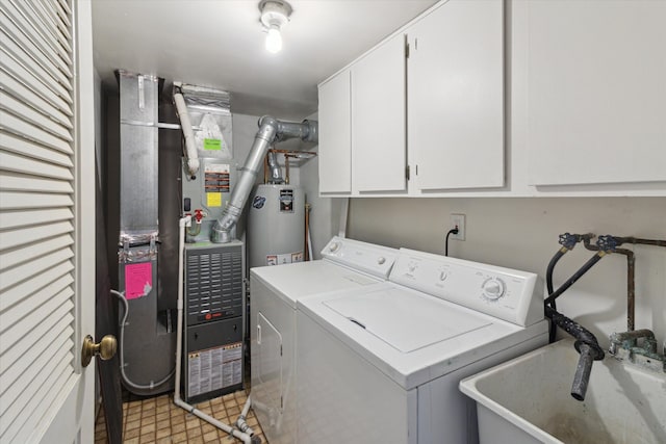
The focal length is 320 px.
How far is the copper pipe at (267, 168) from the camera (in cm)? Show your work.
Endpoints: (267, 151), (266, 183)
Physical size: about 28.7 cm
Size in pixels = sqrt((267 - 266)^2 + (183 - 151)^2) = 32 px
Distance = focal length * physical size / size in pixels = 320 * 28.7 / 32 = 287.0 cm
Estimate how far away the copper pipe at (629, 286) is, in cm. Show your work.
Endpoints: (585, 235), (634, 329)
Physical size: about 34.2 cm
Size in pixels = sqrt((634 - 585)^2 + (329 - 235)^2) = 106 px
Distance = focal length * physical size / size in pixels = 320 * 34.2 / 106 = 103.2 cm
